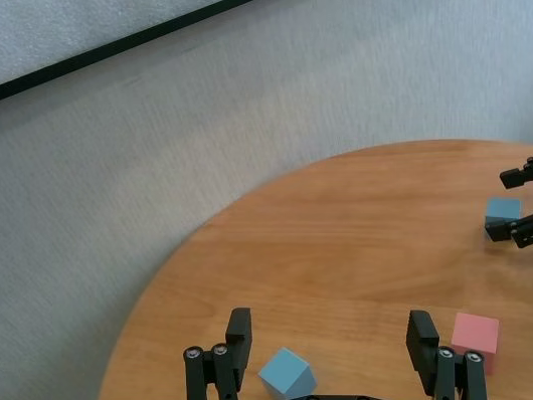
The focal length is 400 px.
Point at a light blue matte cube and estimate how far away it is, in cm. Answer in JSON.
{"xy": [288, 378], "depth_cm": 29.6}
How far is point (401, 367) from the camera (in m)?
0.314
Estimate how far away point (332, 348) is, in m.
0.343
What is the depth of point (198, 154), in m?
0.513
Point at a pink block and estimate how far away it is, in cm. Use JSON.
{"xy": [476, 332], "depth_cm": 28.9}
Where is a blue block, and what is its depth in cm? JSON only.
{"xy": [501, 209], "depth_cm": 38.3}
